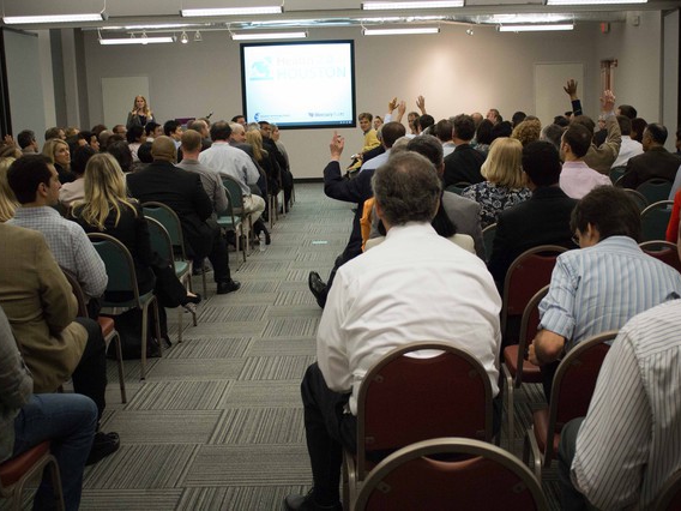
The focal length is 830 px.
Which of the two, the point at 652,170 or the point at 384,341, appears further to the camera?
the point at 652,170

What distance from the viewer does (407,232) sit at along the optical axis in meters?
2.58

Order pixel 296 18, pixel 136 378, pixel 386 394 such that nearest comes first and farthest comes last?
pixel 386 394 < pixel 136 378 < pixel 296 18

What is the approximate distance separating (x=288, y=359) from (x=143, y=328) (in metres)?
0.93

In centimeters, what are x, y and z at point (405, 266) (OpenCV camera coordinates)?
(19, 3, 240)

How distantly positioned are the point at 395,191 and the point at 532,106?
1472cm

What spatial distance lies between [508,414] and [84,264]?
2020 mm

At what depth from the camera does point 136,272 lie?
4.75 metres

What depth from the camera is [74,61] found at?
631 inches

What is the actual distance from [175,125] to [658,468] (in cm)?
896

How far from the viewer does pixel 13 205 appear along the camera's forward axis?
4.61 meters

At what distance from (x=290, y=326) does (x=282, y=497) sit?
2.66 meters

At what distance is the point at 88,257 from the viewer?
3856mm

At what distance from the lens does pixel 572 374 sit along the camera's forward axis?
7.93 ft

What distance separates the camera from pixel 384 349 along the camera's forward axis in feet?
7.66

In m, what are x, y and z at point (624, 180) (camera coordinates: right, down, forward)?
(2.42, -0.64, 7.05)

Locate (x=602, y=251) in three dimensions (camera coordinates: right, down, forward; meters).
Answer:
(0.83, -0.01, 2.63)

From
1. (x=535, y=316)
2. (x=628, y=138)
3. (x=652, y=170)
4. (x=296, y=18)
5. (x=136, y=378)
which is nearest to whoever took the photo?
(x=535, y=316)

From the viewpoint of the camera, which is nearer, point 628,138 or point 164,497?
point 164,497

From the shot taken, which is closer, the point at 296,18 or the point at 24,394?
the point at 24,394

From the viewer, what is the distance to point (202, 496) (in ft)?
11.0

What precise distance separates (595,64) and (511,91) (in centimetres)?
174

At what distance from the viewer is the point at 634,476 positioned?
178 cm
